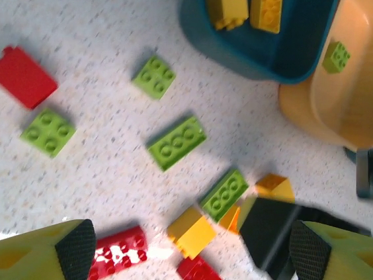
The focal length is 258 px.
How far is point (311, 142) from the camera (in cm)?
38.9
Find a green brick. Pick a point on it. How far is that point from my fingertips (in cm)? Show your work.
Where the fingertips would meet: pixel (192, 234), depth: about 9.3 cm
Green brick: pixel (335, 56), depth: about 36.0 cm
Forward = object depth - fingertip depth = 36.0 - 9.3 = 26.7 cm
Right of the fingertips: about 20.5 cm
Down from the fingertips: about -15.1 cm
Distance = sqrt(forward^2 + right^2 + down^2) = sqrt(26.7^2 + 20.5^2 + (-15.1)^2) = 36.9 cm
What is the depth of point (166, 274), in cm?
29.8
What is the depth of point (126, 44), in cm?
25.7
